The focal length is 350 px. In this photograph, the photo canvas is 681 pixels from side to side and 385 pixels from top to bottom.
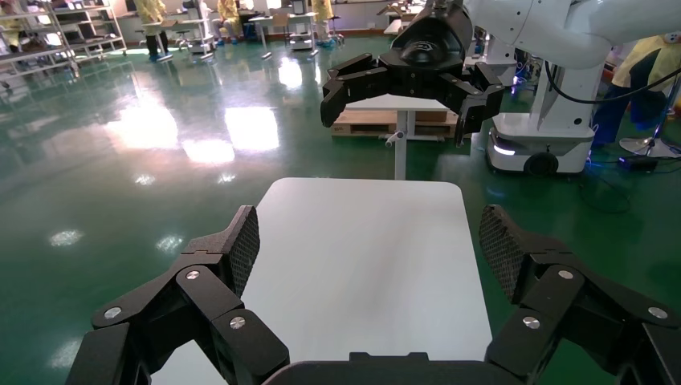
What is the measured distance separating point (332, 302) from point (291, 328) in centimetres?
9.5

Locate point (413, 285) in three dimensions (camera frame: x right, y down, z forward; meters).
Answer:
(0.152, 0.186, 0.733)

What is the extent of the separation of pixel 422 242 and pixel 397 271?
12.1 centimetres

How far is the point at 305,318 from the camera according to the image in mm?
661

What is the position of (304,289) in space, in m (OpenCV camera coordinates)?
(-0.076, 0.191, 0.721)

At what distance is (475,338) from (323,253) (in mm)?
361

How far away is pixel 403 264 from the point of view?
30.82 inches

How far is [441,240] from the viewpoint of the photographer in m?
0.85

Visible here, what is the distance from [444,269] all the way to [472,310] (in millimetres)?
113

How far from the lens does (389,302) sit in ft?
2.28

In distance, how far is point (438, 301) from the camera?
2.290 feet

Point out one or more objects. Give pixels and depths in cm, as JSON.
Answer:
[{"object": "table", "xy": [369, 241], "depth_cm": 84.7}]

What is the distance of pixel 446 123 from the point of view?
10.710 ft

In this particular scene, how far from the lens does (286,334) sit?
631 millimetres

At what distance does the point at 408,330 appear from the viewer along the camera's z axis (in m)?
0.64
